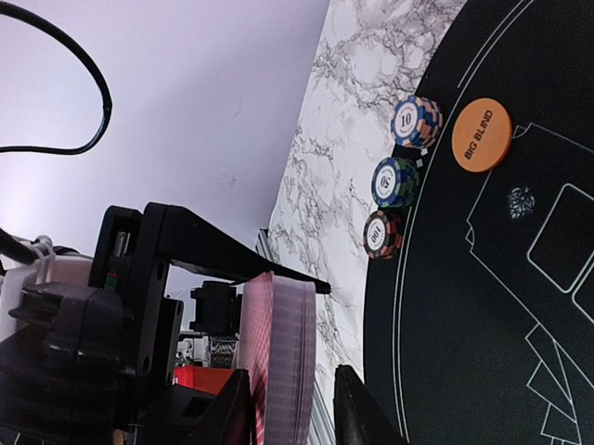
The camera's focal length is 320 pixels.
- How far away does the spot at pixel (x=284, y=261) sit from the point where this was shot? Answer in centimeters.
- Roughly 52.3 cm
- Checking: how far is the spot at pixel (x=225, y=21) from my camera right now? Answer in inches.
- Roughly 18.6 in
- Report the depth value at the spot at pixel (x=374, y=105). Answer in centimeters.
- Roughly 31.0 cm
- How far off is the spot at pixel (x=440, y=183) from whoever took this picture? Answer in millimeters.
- Roughly 210 mm
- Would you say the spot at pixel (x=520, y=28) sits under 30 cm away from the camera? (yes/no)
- Yes
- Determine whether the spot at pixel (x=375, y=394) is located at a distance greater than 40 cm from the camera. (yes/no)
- No
